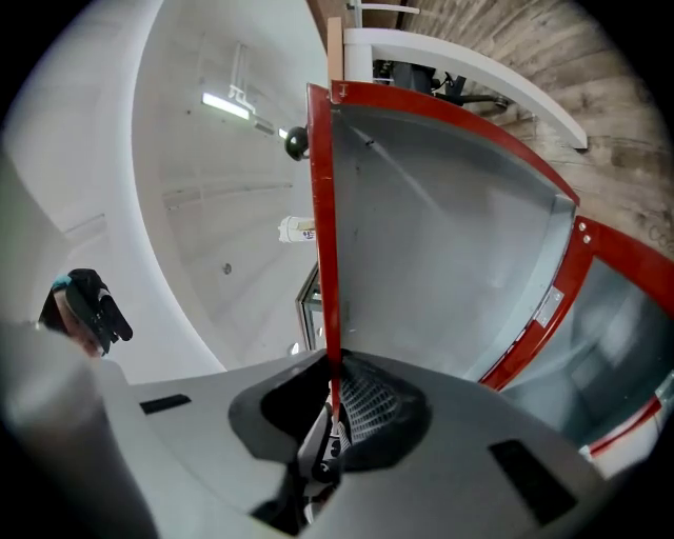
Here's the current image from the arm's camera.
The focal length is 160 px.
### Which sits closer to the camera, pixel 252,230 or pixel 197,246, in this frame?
pixel 197,246

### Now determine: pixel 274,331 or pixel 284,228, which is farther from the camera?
pixel 274,331

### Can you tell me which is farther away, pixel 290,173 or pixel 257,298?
pixel 290,173

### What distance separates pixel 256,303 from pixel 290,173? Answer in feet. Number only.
15.8

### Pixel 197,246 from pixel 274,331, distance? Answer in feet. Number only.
12.2

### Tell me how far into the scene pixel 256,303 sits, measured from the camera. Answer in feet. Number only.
14.0

